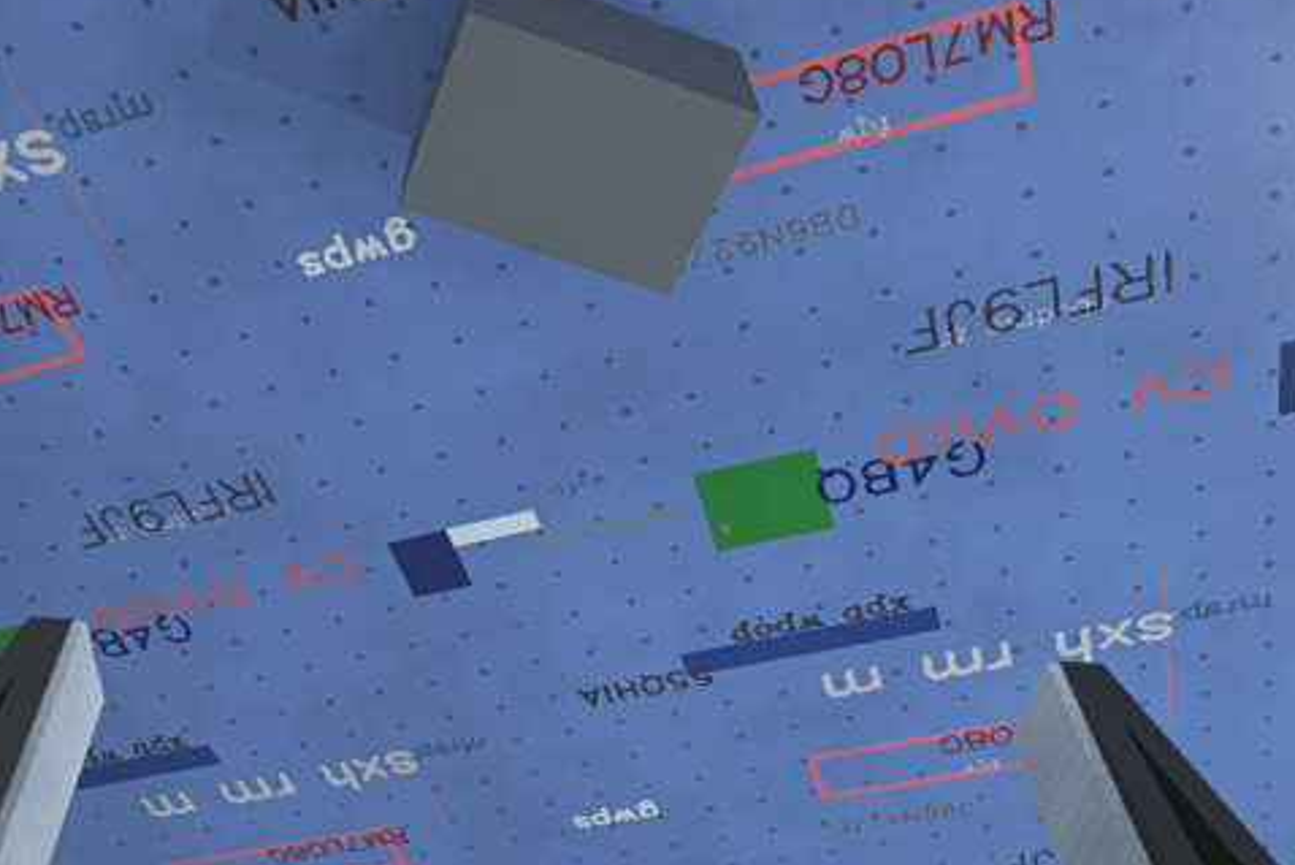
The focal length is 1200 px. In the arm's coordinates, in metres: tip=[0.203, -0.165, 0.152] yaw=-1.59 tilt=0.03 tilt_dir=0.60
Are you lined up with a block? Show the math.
Block: pixel (578, 128)
Going straight down, the gripper lands at: (550, 153)
Offset right in the image ≈ 0.005 m
Offset up in the image ≈ 0.005 m
Image right, in the arm's axes = (cos(yaw), sin(yaw)) = (cos(-1.59), sin(-1.59)) = (-0.019, -1.000)
Image up, in the arm's axes = (-sin(yaw), cos(yaw)) = (1.000, -0.019)
Move = offset right × image right + offset up × image up = 0.005 × (-0.019, -1.000) + 0.005 × (1.000, -0.019) = (0.005, -0.005) m
Goal = tip + move = (0.203, -0.165) + (0.005, -0.005) = (0.208, -0.170) m
Distance to move = √(0.005² + (-0.005)²) = 0.007 m
Lined up (within 0.02 m)? 0.007 < 0.02, so yes
